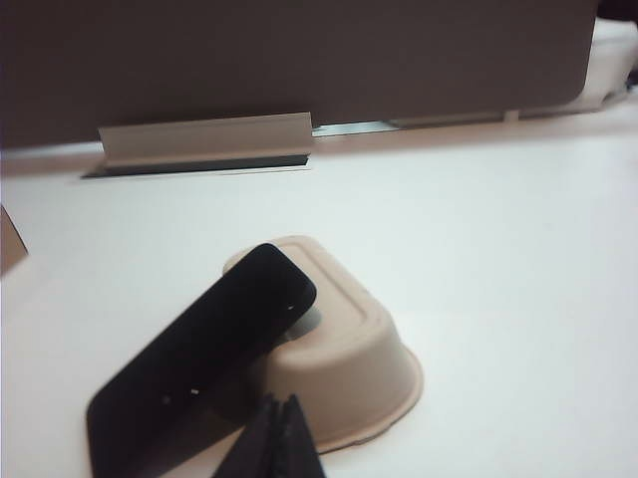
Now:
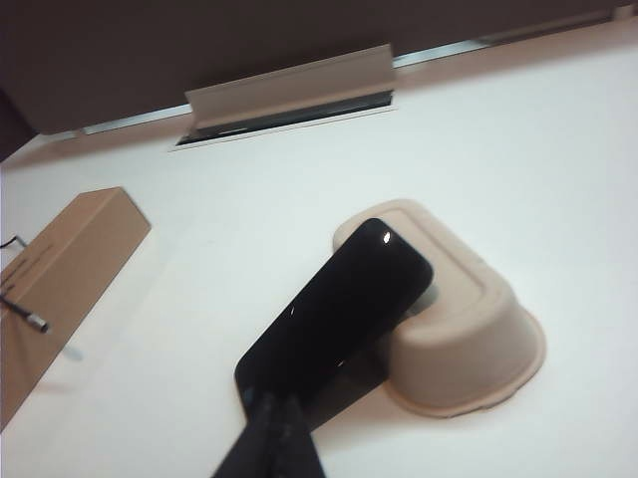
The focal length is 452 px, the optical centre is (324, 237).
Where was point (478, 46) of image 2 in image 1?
[390, 128]
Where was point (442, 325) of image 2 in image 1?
[320, 348]
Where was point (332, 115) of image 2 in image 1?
[248, 167]
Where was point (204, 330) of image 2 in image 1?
[63, 360]
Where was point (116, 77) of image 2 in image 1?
[27, 105]
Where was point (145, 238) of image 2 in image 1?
[17, 265]
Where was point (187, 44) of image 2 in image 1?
[110, 83]
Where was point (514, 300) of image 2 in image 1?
[394, 330]
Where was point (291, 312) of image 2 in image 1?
[169, 334]
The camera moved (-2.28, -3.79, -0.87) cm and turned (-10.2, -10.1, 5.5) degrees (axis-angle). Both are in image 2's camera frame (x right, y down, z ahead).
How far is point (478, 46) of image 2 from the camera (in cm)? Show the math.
In image 1: (390, 128)
Lens distortion: small
Without the rotation = (390, 128) rotated by (10.2, 10.1, -5.5) degrees = (465, 20)
Parallax in y = 20 - 46 = -26 px
Pixels from centre = 20 - 237 = -217 px
Depth = (focal length * move down - pixels from centre * move ahead) / parallax = (452 * (-3.79) - (-217) * (-0.87)) / (-26) = (-1713.08 - 188.79) / (-26) = -1901.87 / (-26) = 73.1 cm
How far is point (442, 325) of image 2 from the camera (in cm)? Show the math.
In image 1: (320, 348)
Lens distortion: small
Without the rotation = (320, 348) rotated by (10.2, 10.1, -5.5) degrees = (406, 262)
Parallax in y = 262 - 325 = -63 px
Pixels from centre = 262 - 237 = 25 px
Depth = (focal length * move down - pixels from centre * move ahead) / parallax = (452 * (-3.79) - 25 * (-0.87)) / (-63) = (-1713.08 - (-21.75)) / (-63) = -1691.33 / (-63) = 26.8 cm
